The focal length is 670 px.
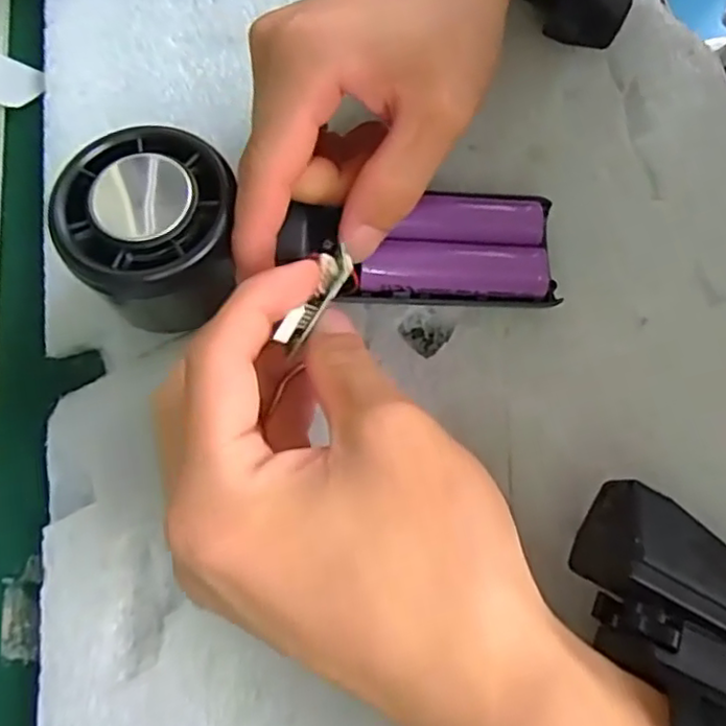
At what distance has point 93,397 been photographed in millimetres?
250

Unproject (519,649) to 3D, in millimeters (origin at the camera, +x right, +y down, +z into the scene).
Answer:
(34, 57, 157)

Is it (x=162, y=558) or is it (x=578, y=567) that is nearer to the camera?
(x=578, y=567)

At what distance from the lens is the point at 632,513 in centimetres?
19.8

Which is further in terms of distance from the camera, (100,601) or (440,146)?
(100,601)

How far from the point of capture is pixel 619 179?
246 millimetres

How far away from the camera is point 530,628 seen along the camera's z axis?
15.9cm

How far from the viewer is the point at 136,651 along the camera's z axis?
23.9 cm

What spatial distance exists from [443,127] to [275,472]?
0.110m

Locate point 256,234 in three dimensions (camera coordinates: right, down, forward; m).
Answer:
(-0.031, -0.041, 0.200)

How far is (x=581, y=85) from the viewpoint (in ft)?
0.829

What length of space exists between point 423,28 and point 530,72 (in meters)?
0.087

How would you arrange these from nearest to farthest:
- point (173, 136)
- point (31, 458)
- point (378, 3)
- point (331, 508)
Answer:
1. point (331, 508)
2. point (378, 3)
3. point (173, 136)
4. point (31, 458)

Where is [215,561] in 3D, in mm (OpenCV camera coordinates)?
(-31, 39, 159)

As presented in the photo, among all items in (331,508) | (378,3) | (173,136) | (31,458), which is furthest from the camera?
(31,458)

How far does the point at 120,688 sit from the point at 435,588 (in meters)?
0.127

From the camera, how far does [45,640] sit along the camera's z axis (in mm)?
238

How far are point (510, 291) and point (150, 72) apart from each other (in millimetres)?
177

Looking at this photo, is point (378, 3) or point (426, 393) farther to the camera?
point (426, 393)

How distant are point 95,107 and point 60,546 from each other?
0.164 meters

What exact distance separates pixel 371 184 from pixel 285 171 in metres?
0.027

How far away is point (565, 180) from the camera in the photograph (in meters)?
0.248

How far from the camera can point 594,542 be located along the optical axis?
20.4cm
